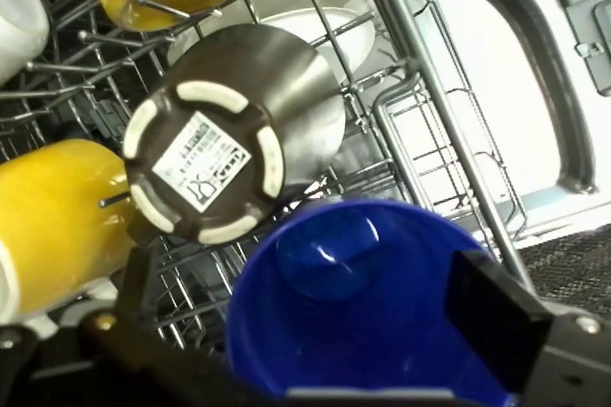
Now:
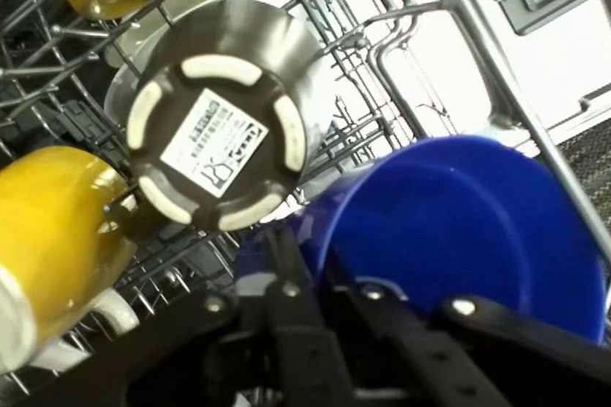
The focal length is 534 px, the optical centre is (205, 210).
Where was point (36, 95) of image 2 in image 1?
[72, 90]
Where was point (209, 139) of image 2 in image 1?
[197, 157]
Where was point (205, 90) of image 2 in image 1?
[197, 113]
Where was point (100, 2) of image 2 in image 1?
[131, 15]
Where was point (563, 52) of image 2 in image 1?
out of view
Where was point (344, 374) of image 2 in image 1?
on the gripper
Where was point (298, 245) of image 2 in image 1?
moved
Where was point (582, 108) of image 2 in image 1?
out of view
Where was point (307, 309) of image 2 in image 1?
on the gripper
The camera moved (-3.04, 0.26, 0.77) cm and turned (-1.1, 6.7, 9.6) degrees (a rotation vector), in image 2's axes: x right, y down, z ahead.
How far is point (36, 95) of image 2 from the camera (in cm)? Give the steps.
Match in image 1: (72, 90)
Lens distortion: small
Without the rotation = (72, 90) rotated by (1.1, -6.7, -9.6) degrees = (-17, 105)
Parallax in x = -17 - 36 = -53 px
Pixels from centre = -17 - 205 = -222 px
Depth = (focal length * move right - pixels from centre * move ahead) / parallax = (534 * (-3.04) - (-222) * 0.77) / (-53) = (-1623.36 - (-170.94)) / (-53) = -1452.42 / (-53) = 27.4 cm
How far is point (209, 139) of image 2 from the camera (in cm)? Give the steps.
Match in image 1: (197, 157)
Lens distortion: small
Without the rotation = (197, 157) rotated by (1.1, -6.7, -9.6) degrees = (125, 153)
Parallax in x = 125 - 209 = -84 px
Pixels from centre = 125 - 205 = -80 px
Depth = (focal length * move right - pixels from centre * move ahead) / parallax = (534 * (-3.04) - (-80) * 0.77) / (-84) = (-1623.36 - (-61.6)) / (-84) = -1561.76 / (-84) = 18.6 cm
